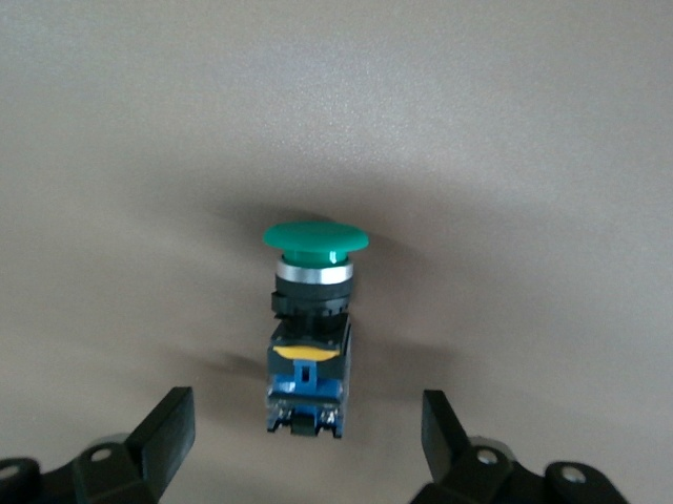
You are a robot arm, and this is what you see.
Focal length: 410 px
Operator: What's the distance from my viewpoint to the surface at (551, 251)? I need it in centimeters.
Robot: approximately 16.7 cm
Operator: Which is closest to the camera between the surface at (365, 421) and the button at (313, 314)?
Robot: the button at (313, 314)
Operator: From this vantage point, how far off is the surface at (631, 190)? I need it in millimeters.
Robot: approximately 159 mm
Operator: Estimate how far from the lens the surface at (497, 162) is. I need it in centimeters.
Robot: approximately 16.1 cm
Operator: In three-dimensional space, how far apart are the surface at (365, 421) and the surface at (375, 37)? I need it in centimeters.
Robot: approximately 16.5 cm
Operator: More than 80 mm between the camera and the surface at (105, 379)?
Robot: yes
